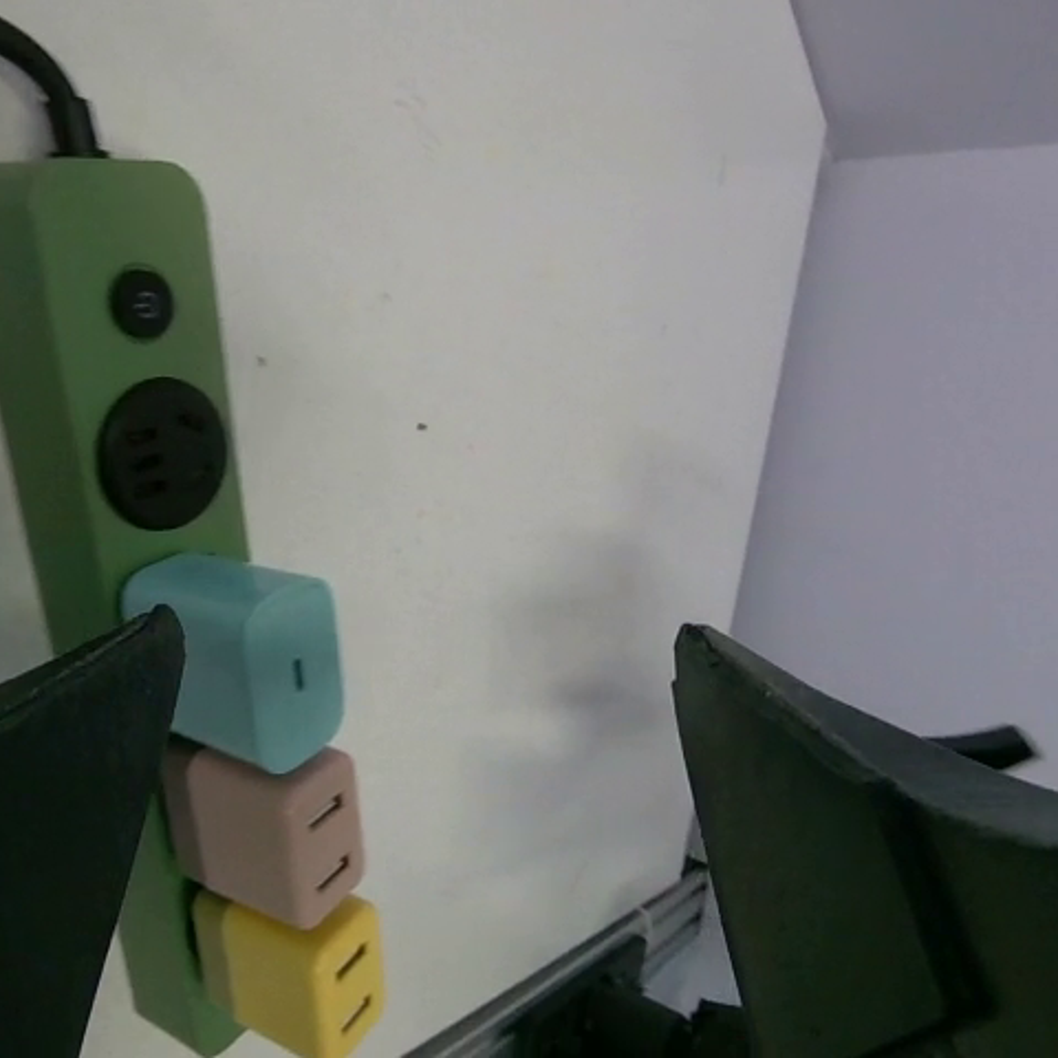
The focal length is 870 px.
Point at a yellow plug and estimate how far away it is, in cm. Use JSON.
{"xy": [294, 973], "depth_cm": 20.7}
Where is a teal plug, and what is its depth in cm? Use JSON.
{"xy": [236, 660], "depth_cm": 18.0}
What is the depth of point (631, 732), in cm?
59.5
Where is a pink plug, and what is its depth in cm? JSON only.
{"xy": [272, 829], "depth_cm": 19.4}
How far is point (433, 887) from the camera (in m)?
0.402
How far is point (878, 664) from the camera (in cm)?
77.2
